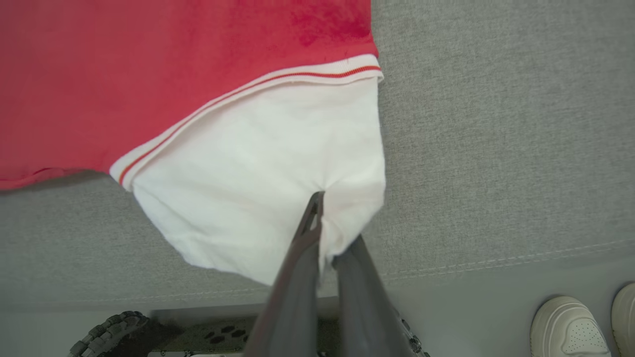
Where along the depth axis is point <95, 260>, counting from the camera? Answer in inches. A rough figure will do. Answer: ~7in
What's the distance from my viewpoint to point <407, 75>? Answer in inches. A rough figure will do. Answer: ~6in
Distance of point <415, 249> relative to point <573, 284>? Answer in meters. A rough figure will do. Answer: ~0.10m
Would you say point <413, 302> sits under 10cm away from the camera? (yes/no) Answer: no
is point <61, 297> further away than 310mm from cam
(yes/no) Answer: no
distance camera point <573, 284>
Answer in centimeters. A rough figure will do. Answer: ~14cm
